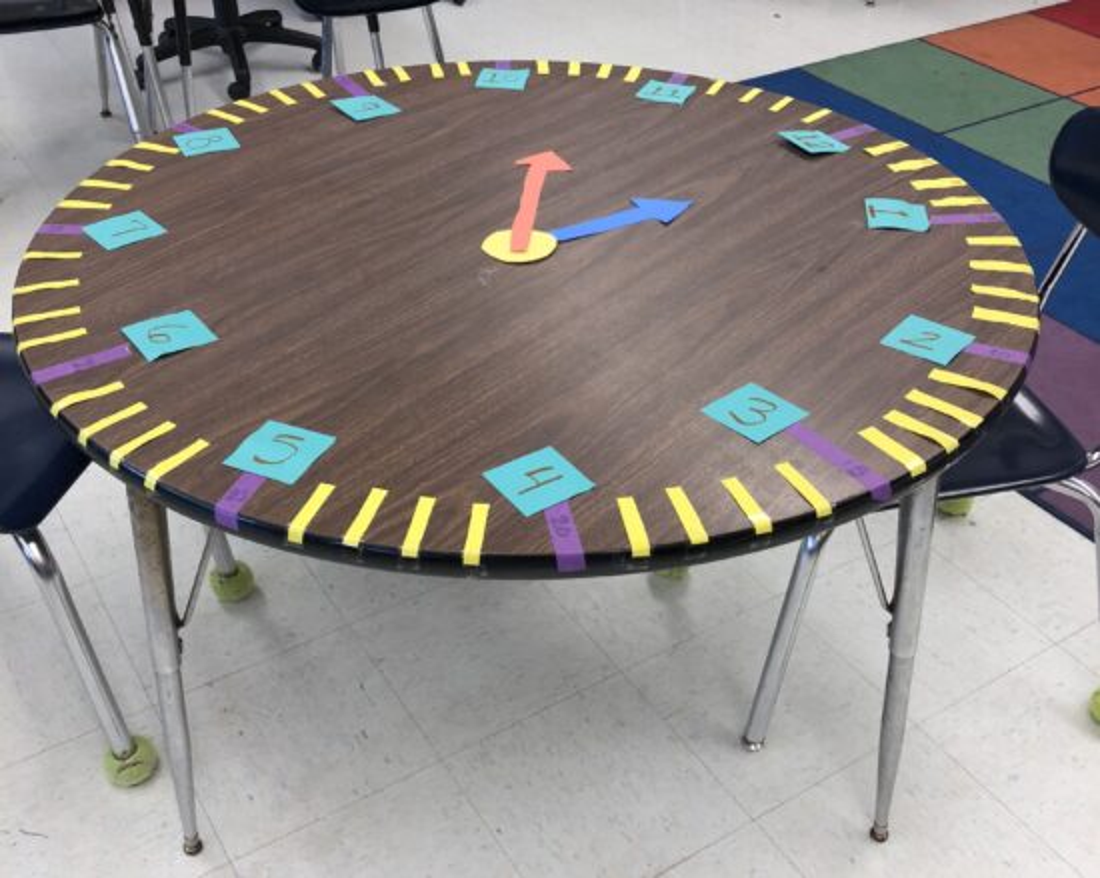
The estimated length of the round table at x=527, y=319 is 1.13m.
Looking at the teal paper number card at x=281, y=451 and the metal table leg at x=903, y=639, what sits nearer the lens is the teal paper number card.
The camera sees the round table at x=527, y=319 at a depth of 1.85m.
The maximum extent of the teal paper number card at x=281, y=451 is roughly 0.11m.
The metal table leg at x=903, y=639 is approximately 0.03m in width.
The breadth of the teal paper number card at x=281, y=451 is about 0.06m.
